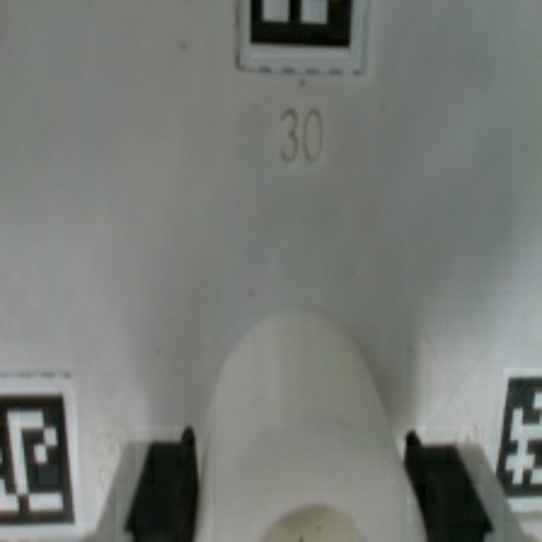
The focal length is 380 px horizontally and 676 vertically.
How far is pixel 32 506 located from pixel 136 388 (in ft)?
0.111

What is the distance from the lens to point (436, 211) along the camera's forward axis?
0.092 m

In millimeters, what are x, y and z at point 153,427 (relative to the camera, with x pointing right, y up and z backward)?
(-31, -23, -97)

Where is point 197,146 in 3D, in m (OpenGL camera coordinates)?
(-0.017, 0.015, -0.086)

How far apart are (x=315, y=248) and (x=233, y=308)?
22 mm

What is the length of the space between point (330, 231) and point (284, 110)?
0.019 meters

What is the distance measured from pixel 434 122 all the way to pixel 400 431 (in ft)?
0.149

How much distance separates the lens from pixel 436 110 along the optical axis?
0.088 meters

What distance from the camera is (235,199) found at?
89mm

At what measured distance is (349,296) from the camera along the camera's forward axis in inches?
3.72

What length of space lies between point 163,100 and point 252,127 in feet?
0.065

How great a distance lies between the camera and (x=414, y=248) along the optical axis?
0.093 meters

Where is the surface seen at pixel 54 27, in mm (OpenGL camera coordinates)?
(-46, 28, -80)

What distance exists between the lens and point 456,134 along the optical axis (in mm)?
89

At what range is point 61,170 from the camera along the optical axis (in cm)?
8.5

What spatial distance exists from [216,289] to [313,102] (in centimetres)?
3.3

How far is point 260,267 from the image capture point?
0.301ft

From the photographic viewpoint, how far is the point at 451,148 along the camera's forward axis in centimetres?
8.9
